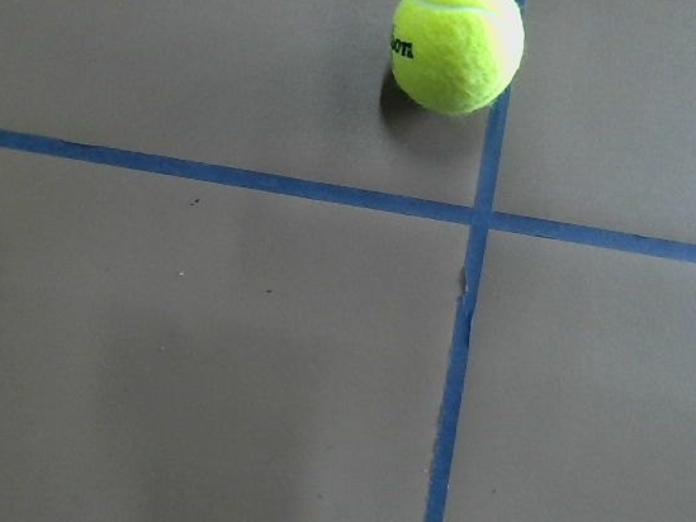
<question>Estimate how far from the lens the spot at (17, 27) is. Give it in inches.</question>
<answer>approximately 13.2 in</answer>
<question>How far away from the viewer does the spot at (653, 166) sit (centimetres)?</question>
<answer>approximately 33.0 cm</answer>
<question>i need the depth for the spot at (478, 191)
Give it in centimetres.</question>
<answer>approximately 33.0 cm</answer>
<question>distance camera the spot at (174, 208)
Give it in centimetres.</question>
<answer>approximately 33.0 cm</answer>
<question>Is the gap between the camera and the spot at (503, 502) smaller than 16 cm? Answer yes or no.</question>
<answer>no</answer>
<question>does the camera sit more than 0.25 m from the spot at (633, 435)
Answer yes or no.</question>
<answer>yes</answer>
